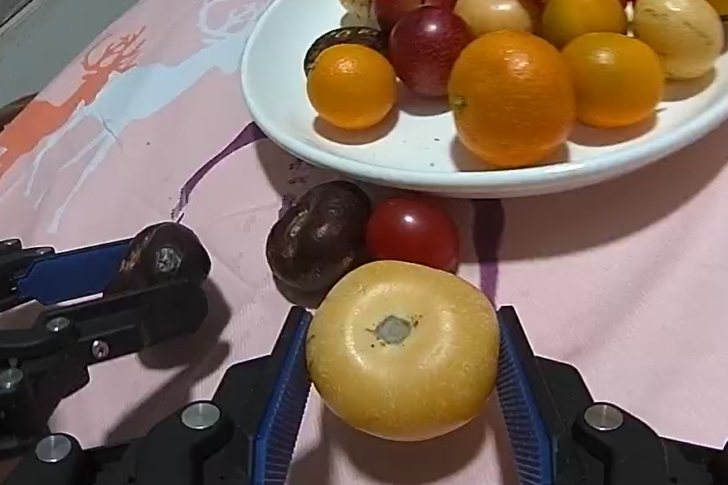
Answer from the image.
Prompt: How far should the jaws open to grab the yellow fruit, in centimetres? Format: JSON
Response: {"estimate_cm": 4.2}

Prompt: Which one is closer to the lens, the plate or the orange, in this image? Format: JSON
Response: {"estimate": "orange"}

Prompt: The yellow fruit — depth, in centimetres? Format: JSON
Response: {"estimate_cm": 9.7}

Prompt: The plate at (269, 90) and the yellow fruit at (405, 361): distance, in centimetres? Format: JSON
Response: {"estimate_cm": 16.6}

